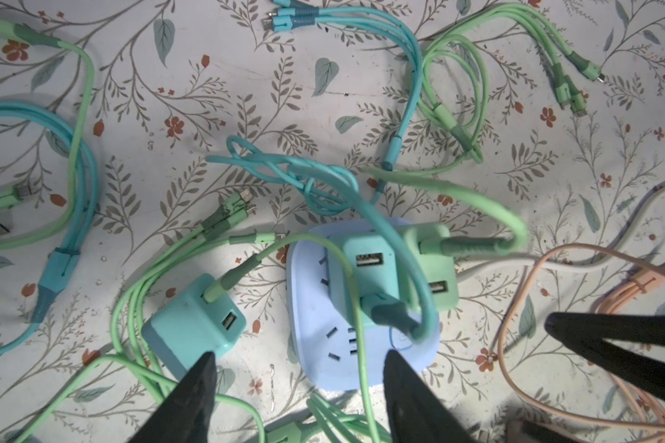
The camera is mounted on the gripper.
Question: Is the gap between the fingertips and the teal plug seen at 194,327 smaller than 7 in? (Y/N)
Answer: Y

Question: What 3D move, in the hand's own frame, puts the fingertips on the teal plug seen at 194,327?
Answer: left: 2.1 in, down: 1.0 in, forward: 1.5 in

